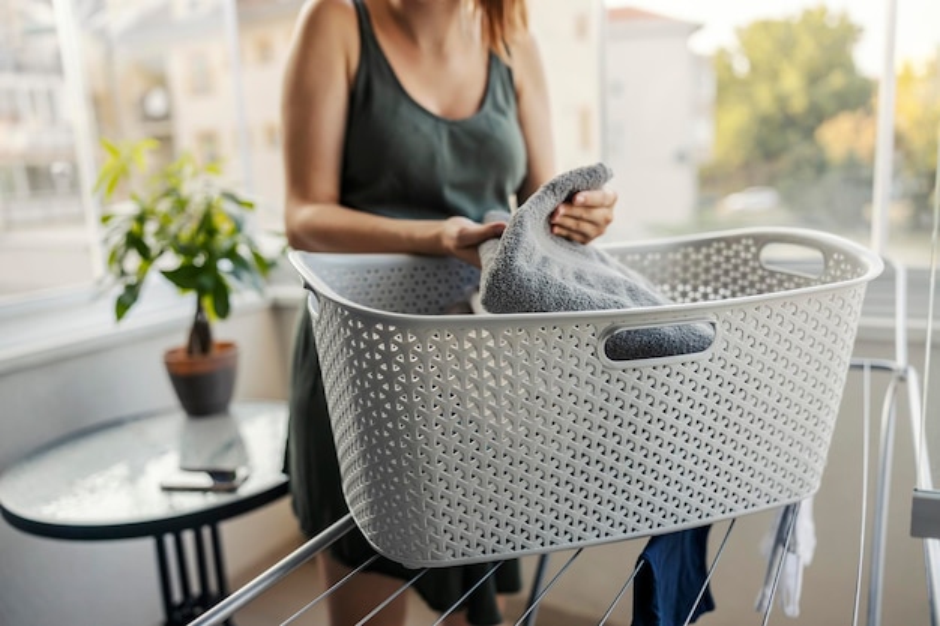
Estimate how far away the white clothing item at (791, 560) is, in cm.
80.2
